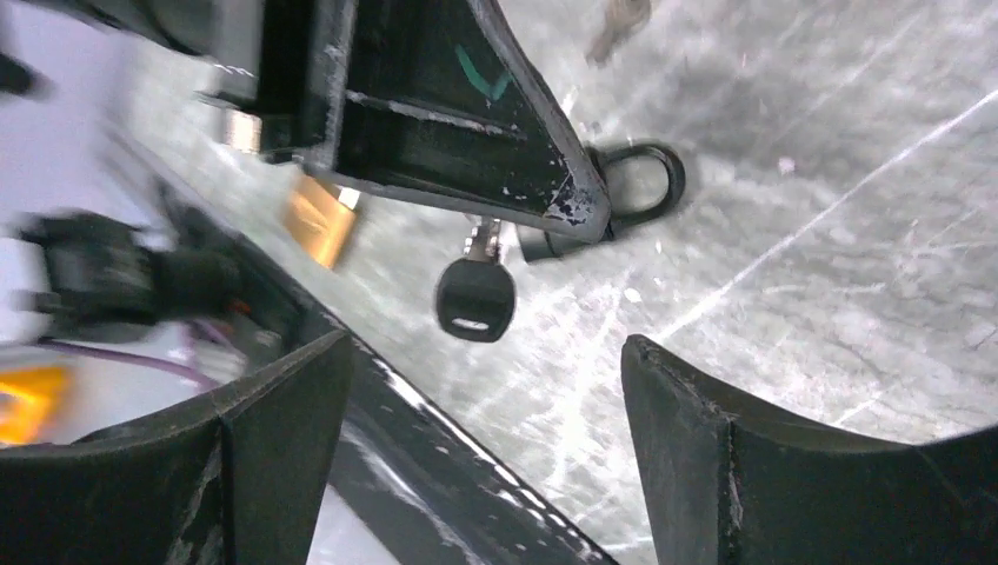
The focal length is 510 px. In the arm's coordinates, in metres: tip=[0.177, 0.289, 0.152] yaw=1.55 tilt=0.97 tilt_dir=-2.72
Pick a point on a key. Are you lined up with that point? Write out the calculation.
Key: pixel (476, 287)
Where the gripper would land if lowered straight down: (643, 309)
Gap right in the picture ≈ -0.012 m
Gap up in the picture ≈ 0.016 m
Picture right, in the arm's axes = (cos(yaw), sin(yaw)) = (cos(1.55), sin(1.55)) = (0.021, 1.000)
Picture up, in the arm's axes = (-sin(yaw), cos(yaw)) = (-1.000, 0.021)
Move = gap right × picture right + gap up × picture up = -0.012 × (0.021, 1.000) + 0.016 × (-1.000, 0.021) = (-0.016, -0.012) m
Target = tip + move = (0.177, 0.289) + (-0.016, -0.012) = (0.161, 0.277) m
Length of the move = √((-0.016)² + (-0.012)²) = 0.02000 m
Lined up (within 0.02 m)? 0.02000 ≥ 0.02, so no
